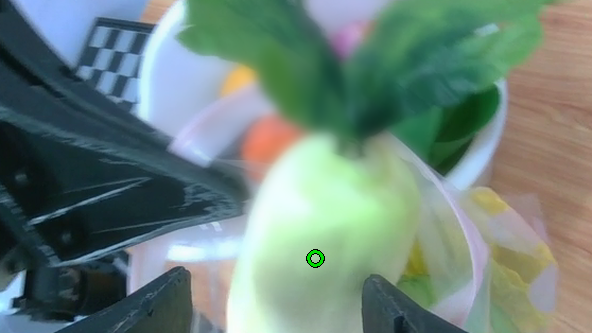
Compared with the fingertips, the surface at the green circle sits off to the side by 1.3cm to the right.
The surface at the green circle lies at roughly 14.8cm from the camera.
